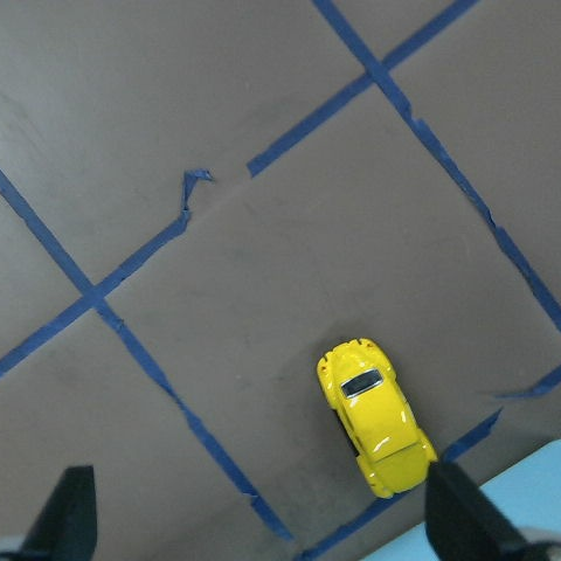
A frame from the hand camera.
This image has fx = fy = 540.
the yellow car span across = 0.043 meters
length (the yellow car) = 0.102 meters
